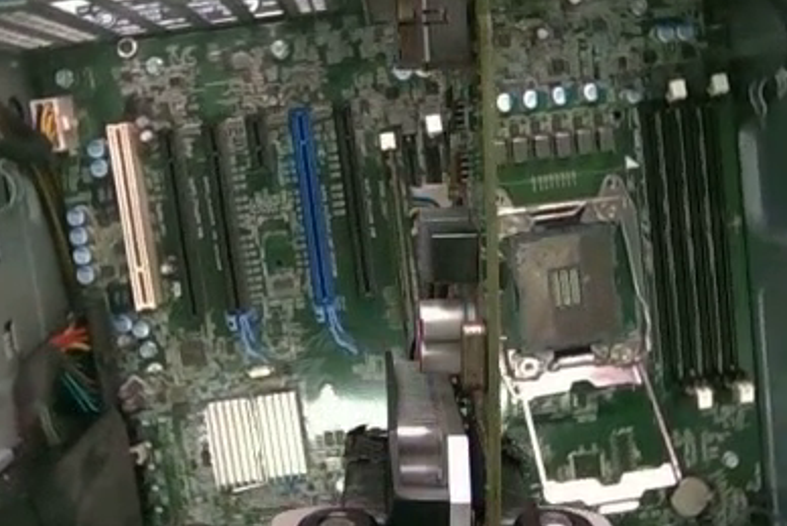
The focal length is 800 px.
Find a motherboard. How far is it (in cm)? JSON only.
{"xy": [256, 173], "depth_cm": 37.8}
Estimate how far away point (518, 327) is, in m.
0.39
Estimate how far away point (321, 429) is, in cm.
39.0
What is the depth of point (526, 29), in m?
0.38
